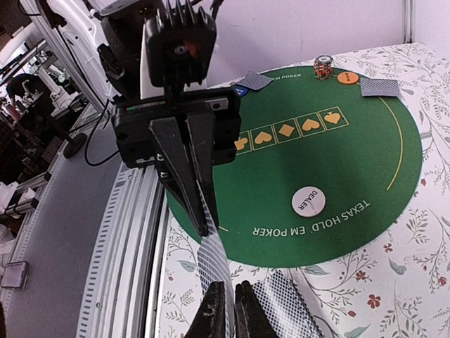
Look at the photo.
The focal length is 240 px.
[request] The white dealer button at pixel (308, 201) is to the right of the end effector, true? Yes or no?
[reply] yes
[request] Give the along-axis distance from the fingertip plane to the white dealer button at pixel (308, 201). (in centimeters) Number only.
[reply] 20.2
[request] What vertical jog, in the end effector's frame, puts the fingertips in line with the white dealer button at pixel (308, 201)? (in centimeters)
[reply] down by 8.9
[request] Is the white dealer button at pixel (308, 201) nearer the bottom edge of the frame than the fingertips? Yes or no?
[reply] no
